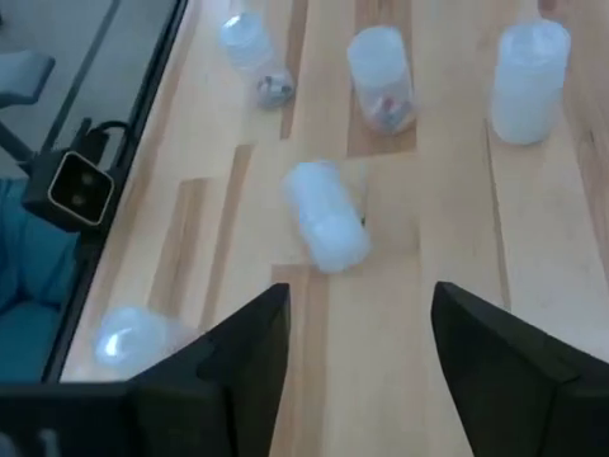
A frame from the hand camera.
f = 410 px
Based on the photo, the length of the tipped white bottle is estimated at 6.7 cm.
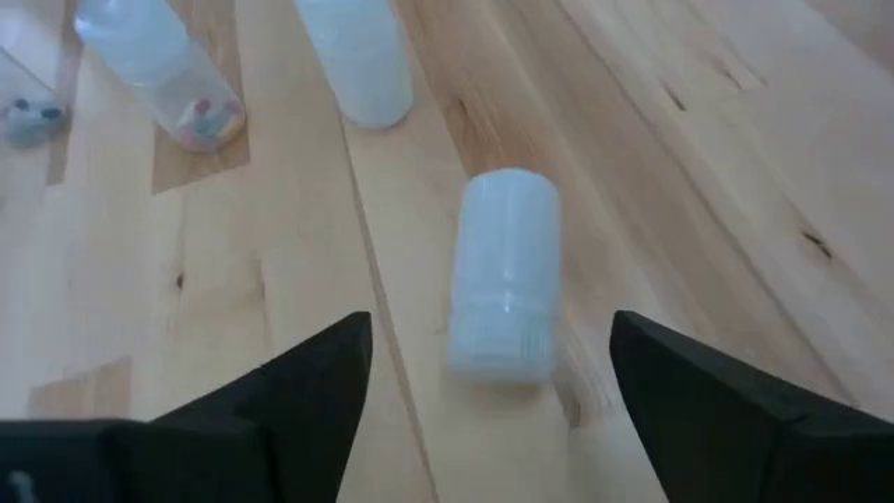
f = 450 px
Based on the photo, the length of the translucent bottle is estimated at 6.6 cm.
